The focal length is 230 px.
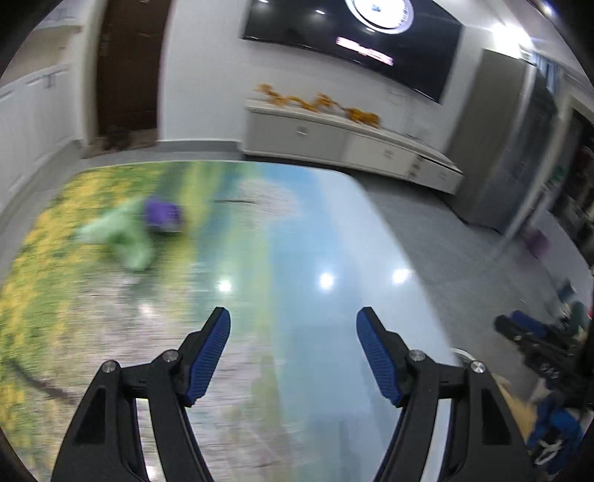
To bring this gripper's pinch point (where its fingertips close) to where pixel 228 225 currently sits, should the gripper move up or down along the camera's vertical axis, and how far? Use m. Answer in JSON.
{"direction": "up", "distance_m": 0.063}

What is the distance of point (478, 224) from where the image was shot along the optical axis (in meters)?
1.639

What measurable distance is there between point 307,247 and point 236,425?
20.0 cm

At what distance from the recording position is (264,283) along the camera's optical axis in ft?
0.714

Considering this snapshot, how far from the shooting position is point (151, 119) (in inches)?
60.55

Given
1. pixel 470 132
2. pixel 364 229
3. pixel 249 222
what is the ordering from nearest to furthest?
pixel 249 222
pixel 364 229
pixel 470 132

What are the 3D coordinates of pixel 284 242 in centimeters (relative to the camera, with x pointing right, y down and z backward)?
(-1.1, -0.9, -26.3)

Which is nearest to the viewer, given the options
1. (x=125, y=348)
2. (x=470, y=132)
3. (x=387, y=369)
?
(x=387, y=369)

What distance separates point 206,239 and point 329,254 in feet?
0.464

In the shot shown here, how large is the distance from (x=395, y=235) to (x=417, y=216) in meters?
0.407

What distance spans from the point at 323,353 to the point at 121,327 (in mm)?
179

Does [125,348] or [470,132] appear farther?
[470,132]

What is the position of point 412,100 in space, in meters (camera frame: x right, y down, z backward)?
(0.922, -1.163, -1.316)

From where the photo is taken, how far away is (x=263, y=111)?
1.045m

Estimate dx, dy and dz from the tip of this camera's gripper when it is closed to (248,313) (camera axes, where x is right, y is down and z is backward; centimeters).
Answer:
(-3.9, 2.1, -6.1)

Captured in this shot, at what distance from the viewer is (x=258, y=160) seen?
1375 mm

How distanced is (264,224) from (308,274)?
0.288ft

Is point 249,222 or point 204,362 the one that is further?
point 249,222

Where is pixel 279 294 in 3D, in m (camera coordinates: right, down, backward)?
(-0.013, 0.042, -0.213)

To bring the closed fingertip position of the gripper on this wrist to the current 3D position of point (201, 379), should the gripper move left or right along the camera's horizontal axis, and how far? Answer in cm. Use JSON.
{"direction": "left", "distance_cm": 3.4}

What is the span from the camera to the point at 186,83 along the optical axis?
1029 mm

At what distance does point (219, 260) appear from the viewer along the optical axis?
0.737 ft

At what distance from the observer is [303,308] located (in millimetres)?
207

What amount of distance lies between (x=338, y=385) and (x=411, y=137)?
2000mm

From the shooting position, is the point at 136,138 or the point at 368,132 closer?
the point at 368,132

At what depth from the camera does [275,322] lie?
0.627 ft

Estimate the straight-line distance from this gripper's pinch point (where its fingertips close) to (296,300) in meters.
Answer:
0.082
